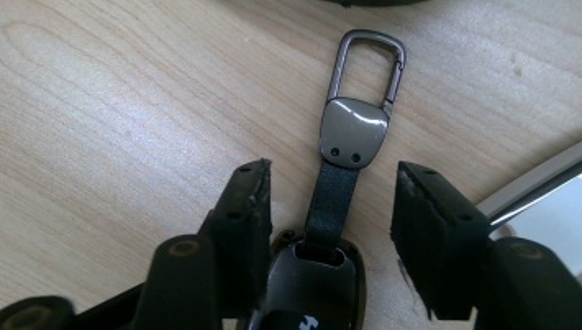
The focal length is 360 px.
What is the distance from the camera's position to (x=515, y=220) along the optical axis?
11.0cm

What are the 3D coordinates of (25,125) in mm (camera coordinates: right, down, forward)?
(-93, -14, 128)

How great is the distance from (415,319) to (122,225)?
11.2cm

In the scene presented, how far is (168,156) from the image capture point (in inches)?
4.93

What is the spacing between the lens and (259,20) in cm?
11.7

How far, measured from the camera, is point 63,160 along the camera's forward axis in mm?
128

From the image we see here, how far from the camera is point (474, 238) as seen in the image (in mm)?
69

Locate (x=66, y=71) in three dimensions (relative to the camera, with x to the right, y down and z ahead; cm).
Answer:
(-7.6, -3.2, 12.4)

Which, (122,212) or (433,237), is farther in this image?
(122,212)

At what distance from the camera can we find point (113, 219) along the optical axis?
0.427ft

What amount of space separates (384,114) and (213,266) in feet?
0.217

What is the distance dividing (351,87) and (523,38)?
0.056 m

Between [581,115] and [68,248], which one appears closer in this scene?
[581,115]

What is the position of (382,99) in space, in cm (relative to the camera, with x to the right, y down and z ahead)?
(3.0, -2.2, 11.7)

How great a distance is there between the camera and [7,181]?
131 millimetres

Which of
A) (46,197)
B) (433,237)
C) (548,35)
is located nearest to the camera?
(433,237)

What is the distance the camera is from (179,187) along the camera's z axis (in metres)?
0.127

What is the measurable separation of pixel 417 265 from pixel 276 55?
7.8 centimetres

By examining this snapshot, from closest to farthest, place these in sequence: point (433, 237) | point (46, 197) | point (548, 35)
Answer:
point (433, 237), point (548, 35), point (46, 197)

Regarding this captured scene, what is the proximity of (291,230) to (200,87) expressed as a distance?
5.7 cm

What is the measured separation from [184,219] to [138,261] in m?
0.025

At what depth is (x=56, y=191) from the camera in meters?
0.130

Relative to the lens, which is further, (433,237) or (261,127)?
(261,127)
